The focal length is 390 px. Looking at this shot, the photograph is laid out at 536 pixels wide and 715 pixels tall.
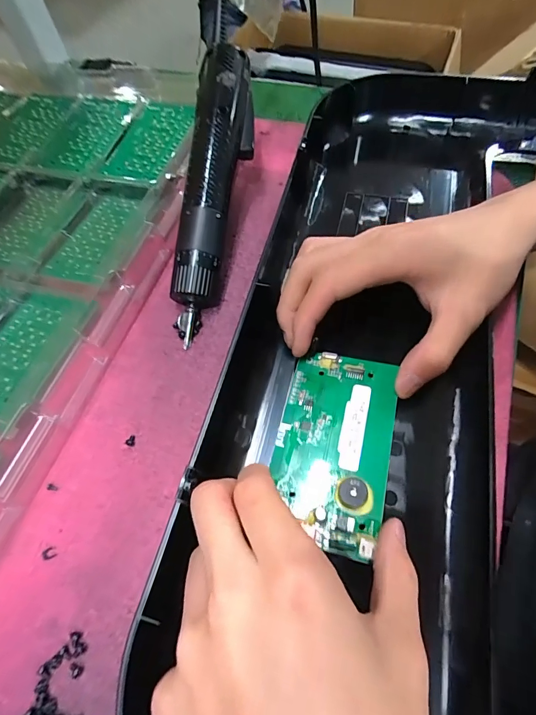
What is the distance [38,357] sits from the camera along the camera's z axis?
0.262 m

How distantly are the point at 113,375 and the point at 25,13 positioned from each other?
1.538ft

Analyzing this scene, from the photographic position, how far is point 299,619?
11.9 centimetres

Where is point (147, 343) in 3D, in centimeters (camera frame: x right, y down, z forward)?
(-8.4, -1.0, 27.1)

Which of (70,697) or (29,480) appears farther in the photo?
(29,480)

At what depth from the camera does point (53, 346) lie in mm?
267

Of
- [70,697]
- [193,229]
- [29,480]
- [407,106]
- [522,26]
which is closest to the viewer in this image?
[70,697]

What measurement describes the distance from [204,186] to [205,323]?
9.4cm

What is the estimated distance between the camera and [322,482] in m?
0.200

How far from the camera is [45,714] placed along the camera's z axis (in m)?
0.175

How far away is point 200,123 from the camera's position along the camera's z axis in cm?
27.7

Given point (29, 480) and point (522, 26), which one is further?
point (522, 26)

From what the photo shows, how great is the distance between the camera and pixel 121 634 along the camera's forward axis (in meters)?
0.190

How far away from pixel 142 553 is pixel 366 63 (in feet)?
4.220

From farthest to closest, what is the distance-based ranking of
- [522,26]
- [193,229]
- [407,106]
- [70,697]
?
[522,26] > [407,106] > [193,229] > [70,697]

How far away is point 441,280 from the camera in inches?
8.20

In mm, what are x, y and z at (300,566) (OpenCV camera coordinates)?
(11, 68, 128)

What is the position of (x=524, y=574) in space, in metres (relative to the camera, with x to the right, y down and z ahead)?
(0.221, 0.187, 0.338)

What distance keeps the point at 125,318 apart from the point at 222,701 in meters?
0.230

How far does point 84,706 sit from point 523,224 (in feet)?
1.073

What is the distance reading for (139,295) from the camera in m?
0.292

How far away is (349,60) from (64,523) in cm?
124.1

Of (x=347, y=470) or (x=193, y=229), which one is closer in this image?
(x=347, y=470)
